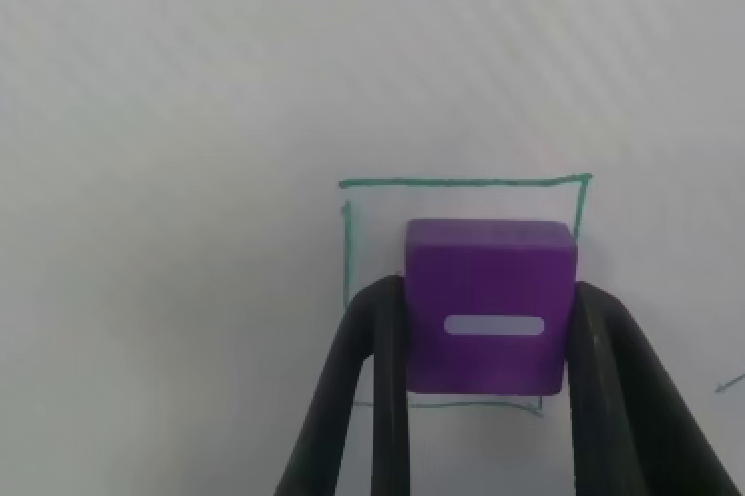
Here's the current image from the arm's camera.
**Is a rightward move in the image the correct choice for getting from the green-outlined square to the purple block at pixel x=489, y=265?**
Yes

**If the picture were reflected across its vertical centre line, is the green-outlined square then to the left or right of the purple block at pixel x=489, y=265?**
Right

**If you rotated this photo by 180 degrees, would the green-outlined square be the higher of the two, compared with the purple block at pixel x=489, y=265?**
No

